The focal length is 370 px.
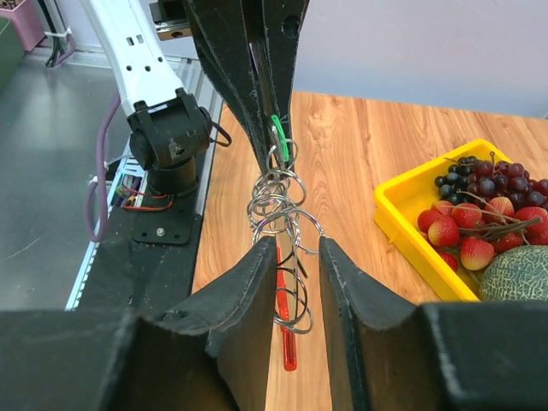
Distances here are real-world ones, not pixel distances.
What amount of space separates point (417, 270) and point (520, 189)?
175mm

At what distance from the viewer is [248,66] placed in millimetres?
159

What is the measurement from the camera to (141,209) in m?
0.498

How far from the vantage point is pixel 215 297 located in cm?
8.7

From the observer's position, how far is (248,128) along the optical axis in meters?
0.195

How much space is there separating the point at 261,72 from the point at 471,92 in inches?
28.56

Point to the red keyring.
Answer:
(285,321)

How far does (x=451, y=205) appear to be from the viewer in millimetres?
512

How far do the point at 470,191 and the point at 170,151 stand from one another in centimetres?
40.1

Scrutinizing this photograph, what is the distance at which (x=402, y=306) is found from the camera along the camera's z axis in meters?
0.076

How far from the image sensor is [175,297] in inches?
17.29

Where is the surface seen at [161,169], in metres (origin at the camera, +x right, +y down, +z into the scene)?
(-0.127, -0.042, 0.430)

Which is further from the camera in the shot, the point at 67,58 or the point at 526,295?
the point at 67,58

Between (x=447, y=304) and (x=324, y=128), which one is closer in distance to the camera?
(x=447, y=304)

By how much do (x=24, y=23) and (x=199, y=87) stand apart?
30.0cm

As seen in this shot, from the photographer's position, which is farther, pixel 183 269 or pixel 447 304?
pixel 183 269

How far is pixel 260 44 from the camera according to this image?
157mm

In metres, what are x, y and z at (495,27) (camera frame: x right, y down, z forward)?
(0.398, -0.320, 0.624)
